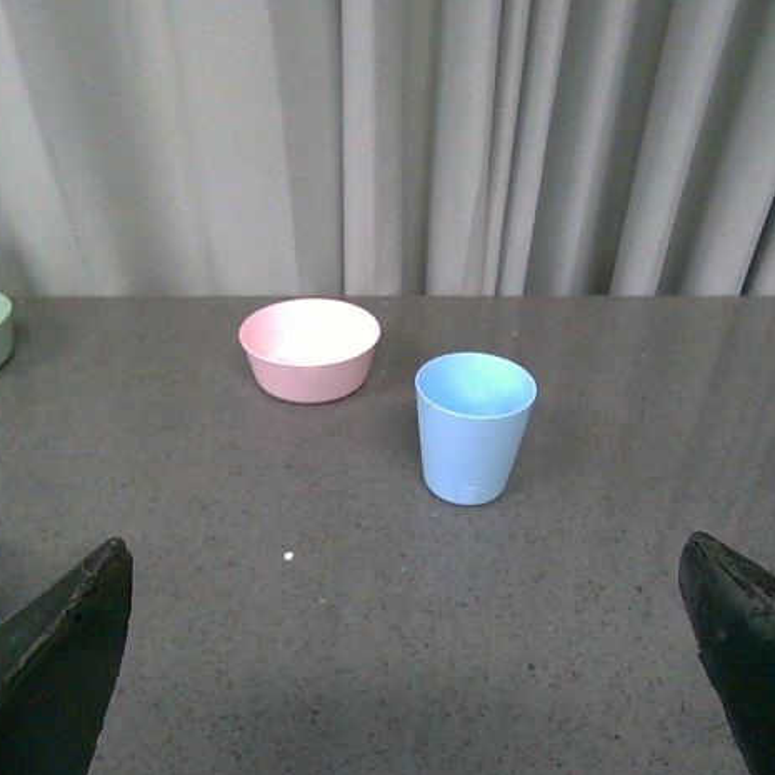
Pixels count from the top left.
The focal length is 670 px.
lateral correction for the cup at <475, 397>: right
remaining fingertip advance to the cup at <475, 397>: 13.3 inches
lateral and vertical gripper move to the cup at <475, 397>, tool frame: right: 3.2 inches; down: 6.4 inches
